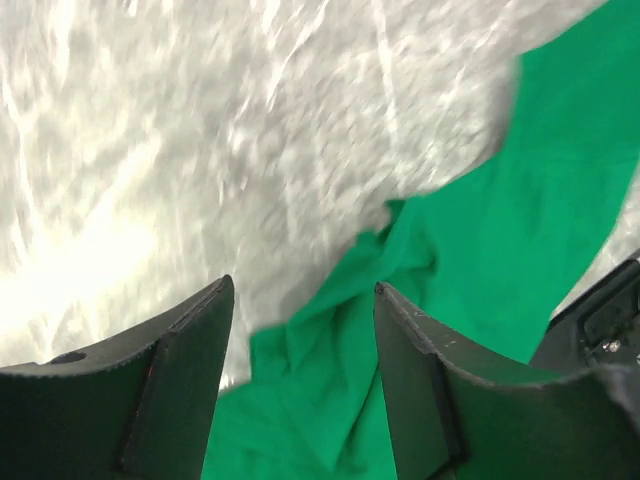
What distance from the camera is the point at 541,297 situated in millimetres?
346

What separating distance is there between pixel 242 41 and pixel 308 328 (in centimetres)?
23.7

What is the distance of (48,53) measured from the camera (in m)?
0.277

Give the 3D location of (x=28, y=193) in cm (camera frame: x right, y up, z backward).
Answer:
(-20.0, 3.4, -26.7)

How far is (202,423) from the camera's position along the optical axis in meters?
0.114

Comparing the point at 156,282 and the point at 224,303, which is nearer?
the point at 224,303

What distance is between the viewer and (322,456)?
0.281 meters

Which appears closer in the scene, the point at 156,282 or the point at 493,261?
the point at 156,282

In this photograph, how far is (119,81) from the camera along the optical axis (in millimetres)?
289

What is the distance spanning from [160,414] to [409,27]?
1.287 ft

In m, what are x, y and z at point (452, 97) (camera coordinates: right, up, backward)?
(0.130, 0.141, -0.377)

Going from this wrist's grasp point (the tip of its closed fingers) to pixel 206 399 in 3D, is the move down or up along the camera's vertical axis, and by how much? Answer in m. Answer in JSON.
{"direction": "down", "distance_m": 0.029}

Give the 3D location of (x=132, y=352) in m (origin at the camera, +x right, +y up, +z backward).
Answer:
(-0.037, -0.022, -0.078)

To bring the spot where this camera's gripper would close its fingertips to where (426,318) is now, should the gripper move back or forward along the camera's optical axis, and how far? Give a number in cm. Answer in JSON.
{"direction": "back", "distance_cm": 4.4}

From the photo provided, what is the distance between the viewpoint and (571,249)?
13.92 inches

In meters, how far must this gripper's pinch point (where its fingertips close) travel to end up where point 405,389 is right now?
0.062

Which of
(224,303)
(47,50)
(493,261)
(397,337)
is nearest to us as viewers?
(397,337)

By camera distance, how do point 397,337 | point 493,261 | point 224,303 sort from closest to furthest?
point 397,337, point 224,303, point 493,261

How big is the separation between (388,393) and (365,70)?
30.7cm

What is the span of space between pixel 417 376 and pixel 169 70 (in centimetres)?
30.3

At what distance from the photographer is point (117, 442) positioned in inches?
2.65

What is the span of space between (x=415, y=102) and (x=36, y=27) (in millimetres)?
305

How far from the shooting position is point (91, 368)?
0.213 feet

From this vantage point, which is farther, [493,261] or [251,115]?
[493,261]

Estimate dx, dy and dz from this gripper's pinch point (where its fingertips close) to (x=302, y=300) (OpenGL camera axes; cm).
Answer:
(-0.7, -2.9, -17.0)

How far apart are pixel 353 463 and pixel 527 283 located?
8.42 inches

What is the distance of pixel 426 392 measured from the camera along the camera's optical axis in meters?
0.078
